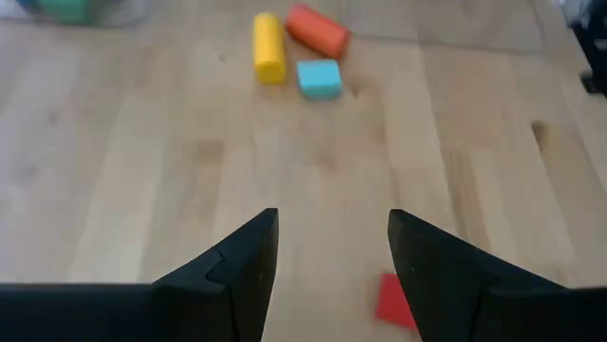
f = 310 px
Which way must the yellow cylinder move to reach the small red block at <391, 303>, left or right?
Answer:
right
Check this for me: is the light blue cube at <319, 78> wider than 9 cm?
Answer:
no
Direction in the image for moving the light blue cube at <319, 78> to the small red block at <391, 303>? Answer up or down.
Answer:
down
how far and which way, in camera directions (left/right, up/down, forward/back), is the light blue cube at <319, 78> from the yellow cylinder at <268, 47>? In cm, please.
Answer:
right by 4.5, down by 2.8, back by 0.1
